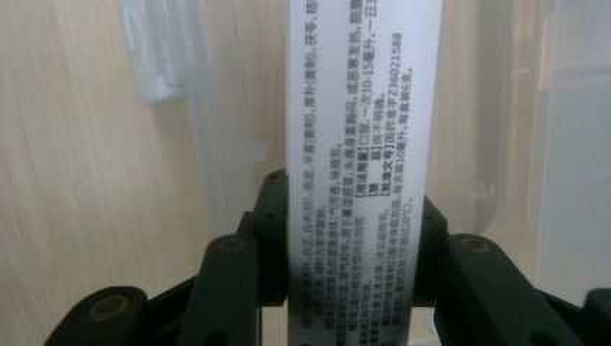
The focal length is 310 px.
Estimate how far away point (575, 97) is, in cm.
23.1
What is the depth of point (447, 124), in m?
0.228
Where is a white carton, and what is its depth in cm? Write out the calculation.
Location: (363, 144)
Edges: (288, 171), (426, 174)
Size in pixels = √((426 − 288)² + (174 − 171)²) = 138 px
True size ≈ 3.0 cm
Depth = focal length × true size / size in pixels = 310 × 3.0 / 138 = 6.7 cm
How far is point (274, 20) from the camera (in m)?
0.203
